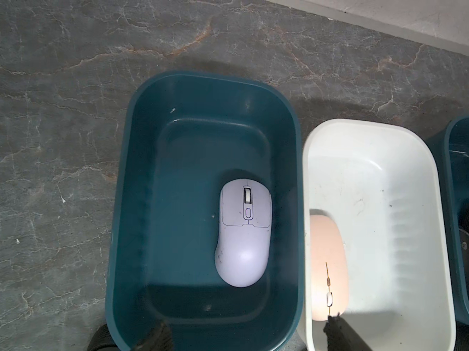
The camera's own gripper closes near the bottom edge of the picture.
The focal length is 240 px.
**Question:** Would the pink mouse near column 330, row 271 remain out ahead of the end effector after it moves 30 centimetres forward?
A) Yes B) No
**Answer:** B

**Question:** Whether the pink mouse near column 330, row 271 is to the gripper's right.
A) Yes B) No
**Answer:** A

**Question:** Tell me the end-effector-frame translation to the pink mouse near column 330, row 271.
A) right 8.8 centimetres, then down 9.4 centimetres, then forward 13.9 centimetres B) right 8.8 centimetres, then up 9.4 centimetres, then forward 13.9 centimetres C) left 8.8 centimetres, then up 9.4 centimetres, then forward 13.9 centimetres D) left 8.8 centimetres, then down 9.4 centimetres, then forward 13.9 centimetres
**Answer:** A

